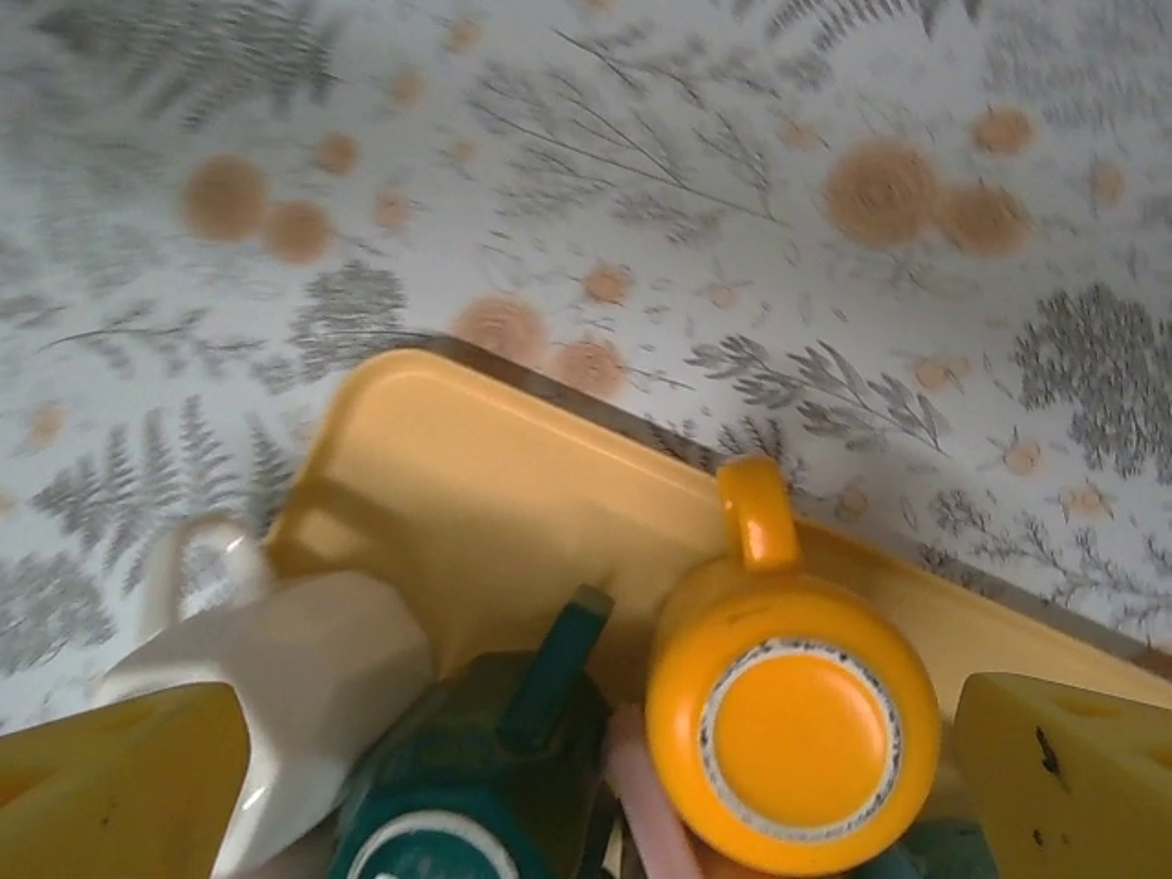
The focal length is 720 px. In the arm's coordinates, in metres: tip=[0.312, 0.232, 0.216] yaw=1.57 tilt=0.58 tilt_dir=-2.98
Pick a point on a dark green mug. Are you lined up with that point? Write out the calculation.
Dark green mug: pixel (486, 779)
Spot straight below the gripper: (646, 593)
Gap right in the image: about -0.040 m
Gap up in the image: about -0.040 m
Image right, in the arm's axes = (cos(yaw), sin(yaw)) = (cos(1.57), sin(1.57)) = (0.001, 1.000)
Image up, in the arm's axes = (-sin(yaw), cos(yaw)) = (-1.000, 0.001)
Move = gap right * image right + gap up * image up = -0.040 * (0.001, 1.000) + (-0.040) * (-1.000, 0.001) = (0.040, -0.040) m
Target = tip + move = (0.312, 0.232) + (0.040, -0.040) = (0.352, 0.192) m
Distance to move = sqrt(0.040^2 + (-0.040)^2) = 0.057 m
Lined up (within 0.02 m)? 0.057 >= 0.02, so no
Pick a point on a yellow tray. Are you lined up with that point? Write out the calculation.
Yellow tray: pixel (477, 493)
Spot straight below the gripper: (646, 593)
Gap right in the image: about -0.069 m
Gap up in the image: about 0.041 m
Image right, in the arm's axes = (cos(yaw), sin(yaw)) = (cos(1.57), sin(1.57)) = (0.001, 1.000)
Image up, in the arm's axes = (-sin(yaw), cos(yaw)) = (-1.000, 0.001)
Move = gap right * image right + gap up * image up = -0.069 * (0.001, 1.000) + 0.041 * (-1.000, 0.001) = (-0.041, -0.069) m
Target = tip + move = (0.312, 0.232) + (-0.041, -0.069) = (0.271, 0.163) m
Distance to move = sqrt((-0.041)^2 + (-0.069)^2) = 0.080 m
Lined up (within 0.02 m)? 0.080 >= 0.02, so no
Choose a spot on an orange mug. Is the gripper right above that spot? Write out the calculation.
Orange mug: pixel (797, 731)
Spot straight below the gripper: (646, 593)
Gap right in the image: about 0.041 m
Gap up in the image: about -0.028 m
Image right, in the arm's axes = (cos(yaw), sin(yaw)) = (cos(1.57), sin(1.57)) = (0.001, 1.000)
Image up, in the arm's axes = (-sin(yaw), cos(yaw)) = (-1.000, 0.001)
Move = gap right * image right + gap up * image up = 0.041 * (0.001, 1.000) + (-0.028) * (-1.000, 0.001) = (0.028, 0.041) m
Target = tip + move = (0.312, 0.232) + (0.028, 0.041) = (0.340, 0.273) m
Distance to move = sqrt(0.028^2 + 0.041^2) = 0.050 m
Lined up (within 0.02 m)? 0.050 >= 0.02, so no
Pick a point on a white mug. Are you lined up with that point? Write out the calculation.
White mug: pixel (275, 689)
Spot straight below the gripper: (646, 593)
Gap right in the image: about -0.101 m
Gap up in the image: about -0.018 m
Image right, in the arm's axes = (cos(yaw), sin(yaw)) = (cos(1.57), sin(1.57)) = (0.001, 1.000)
Image up, in the arm's axes = (-sin(yaw), cos(yaw)) = (-1.000, 0.001)
Move = gap right * image right + gap up * image up = -0.101 * (0.001, 1.000) + (-0.018) * (-1.000, 0.001) = (0.018, -0.101) m
Target = tip + move = (0.312, 0.232) + (0.018, -0.101) = (0.330, 0.131) m
Distance to move = sqrt(0.018^2 + (-0.101)^2) = 0.103 m
Lined up (within 0.02 m)? 0.103 >= 0.02, so no
